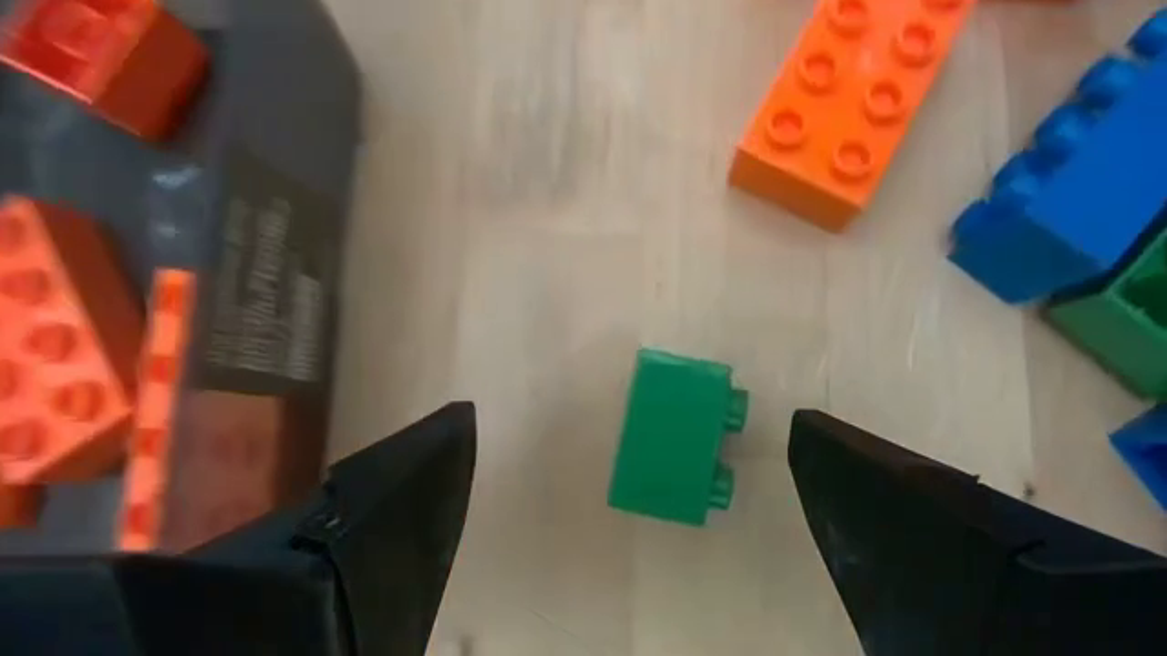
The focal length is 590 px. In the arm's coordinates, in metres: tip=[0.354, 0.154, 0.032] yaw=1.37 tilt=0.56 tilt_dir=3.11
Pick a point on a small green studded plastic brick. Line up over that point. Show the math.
Small green studded plastic brick: pixel (677, 438)
Where the gripper would land: (643, 438)
Offset right in the image ≈ 0.006 m
Offset up in the image ≈ 0.000 m
Image right, in the arm's axes = (cos(yaw), sin(yaw)) = (cos(1.37), sin(1.37)) = (0.199, 0.980)
Image up, in the arm's axes = (-sin(yaw), cos(yaw)) = (-0.980, 0.199)
Move = offset right · image right + offset up · image up = 0.006 · (0.199, 0.980) + 0.000 · (-0.980, 0.199) = (0.001, 0.006) m
New position = tip + move = (0.354, 0.154) + (0.001, 0.006) = (0.355, 0.160) m
Distance to move = √(0.001² + 0.006²) = 0.006 m
Lined up already (within 0.02 m)? 0.006 < 0.02, so yes
